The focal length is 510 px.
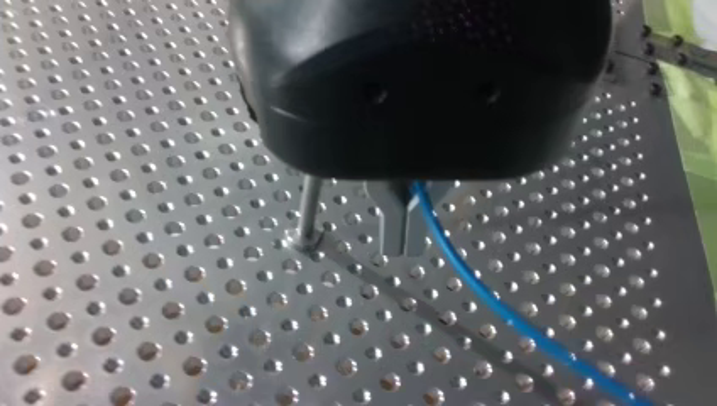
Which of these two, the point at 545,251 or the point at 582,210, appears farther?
the point at 582,210

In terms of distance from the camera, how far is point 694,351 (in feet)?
0.867

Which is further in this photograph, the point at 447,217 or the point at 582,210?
the point at 582,210

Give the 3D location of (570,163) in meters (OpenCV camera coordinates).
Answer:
(0.134, -0.036, 0.335)

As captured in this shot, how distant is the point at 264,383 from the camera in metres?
0.215

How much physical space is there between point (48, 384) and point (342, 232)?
0.143 m

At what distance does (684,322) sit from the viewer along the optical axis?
0.274 m

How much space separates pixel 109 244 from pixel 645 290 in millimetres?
278

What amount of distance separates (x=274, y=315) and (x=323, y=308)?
0.075ft

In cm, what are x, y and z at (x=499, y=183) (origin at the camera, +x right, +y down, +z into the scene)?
(8.2, -2.2, 31.2)

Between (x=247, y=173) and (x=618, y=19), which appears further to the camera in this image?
(x=618, y=19)

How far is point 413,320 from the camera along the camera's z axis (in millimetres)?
245

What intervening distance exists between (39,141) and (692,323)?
358 millimetres

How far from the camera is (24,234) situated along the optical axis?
23.6 centimetres

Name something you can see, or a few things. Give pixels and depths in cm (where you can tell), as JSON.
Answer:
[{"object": "thin upright post", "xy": [310, 207], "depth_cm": 24.1}, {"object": "blue cable", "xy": [508, 318]}]

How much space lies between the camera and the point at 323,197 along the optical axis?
0.282 m

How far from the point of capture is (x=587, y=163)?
339 mm

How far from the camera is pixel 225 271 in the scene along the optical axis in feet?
0.799
